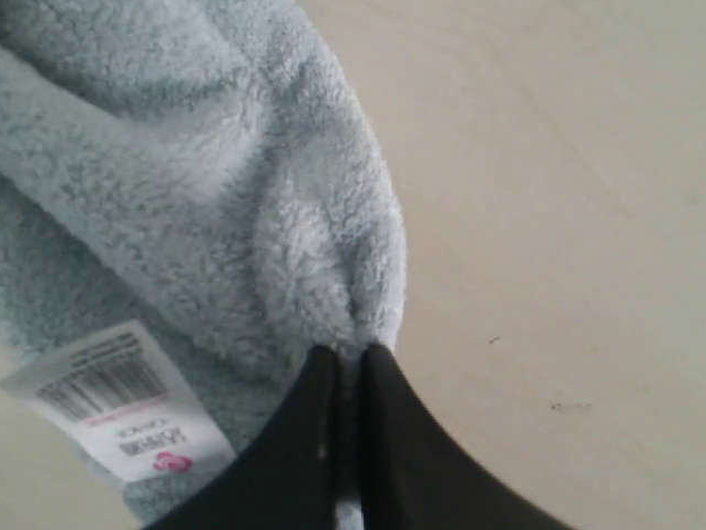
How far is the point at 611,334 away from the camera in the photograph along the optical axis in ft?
0.468

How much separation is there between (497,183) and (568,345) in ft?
0.153

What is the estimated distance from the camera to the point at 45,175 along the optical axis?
0.124 meters

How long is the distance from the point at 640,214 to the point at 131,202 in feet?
0.397

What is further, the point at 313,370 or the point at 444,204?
the point at 444,204

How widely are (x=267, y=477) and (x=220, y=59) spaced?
9.6 centimetres

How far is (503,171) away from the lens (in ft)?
0.456

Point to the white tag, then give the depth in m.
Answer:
(120, 404), 0.131 m

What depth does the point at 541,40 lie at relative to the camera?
0.129m

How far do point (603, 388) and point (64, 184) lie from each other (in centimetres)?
14.2

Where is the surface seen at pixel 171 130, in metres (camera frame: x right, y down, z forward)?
(-0.042, -0.032, 0.127)

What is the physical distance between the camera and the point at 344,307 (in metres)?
0.122

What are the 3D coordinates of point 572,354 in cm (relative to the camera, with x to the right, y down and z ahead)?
(5.8, 2.3, 14.6)

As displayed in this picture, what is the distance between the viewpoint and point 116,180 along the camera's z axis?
0.409 ft

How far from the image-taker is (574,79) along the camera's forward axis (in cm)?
13.0

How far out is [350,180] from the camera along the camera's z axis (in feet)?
0.404

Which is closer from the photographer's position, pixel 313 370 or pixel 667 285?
pixel 313 370
